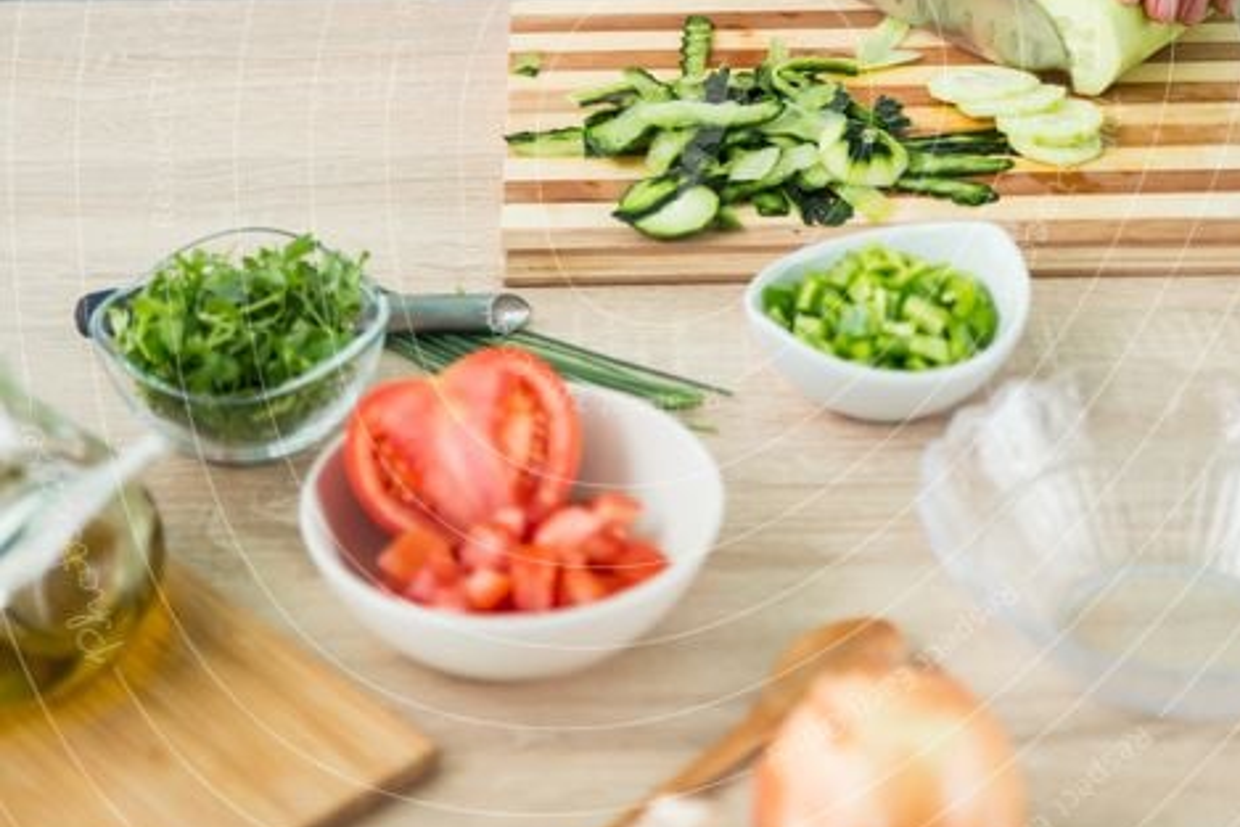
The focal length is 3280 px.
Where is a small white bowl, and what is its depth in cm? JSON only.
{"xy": [575, 630], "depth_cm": 116.2}
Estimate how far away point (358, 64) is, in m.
1.579
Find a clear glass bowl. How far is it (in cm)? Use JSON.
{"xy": [260, 408], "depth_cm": 127.5}
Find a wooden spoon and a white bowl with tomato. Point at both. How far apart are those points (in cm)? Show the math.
Wooden spoon: pixel (704, 764), depth ≈ 115.8 cm
White bowl with tomato: pixel (511, 519), depth ≈ 118.1 cm
Difference in the image plane ≈ 10.9 cm
Depth difference = 118.1 − 115.8 = 2.3 cm
Straight-line distance = √(difference in the image plane² + depth difference²) = √(10.9² + 2.3²) = 11.1 cm
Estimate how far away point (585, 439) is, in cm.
125.4
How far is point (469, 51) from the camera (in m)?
1.588
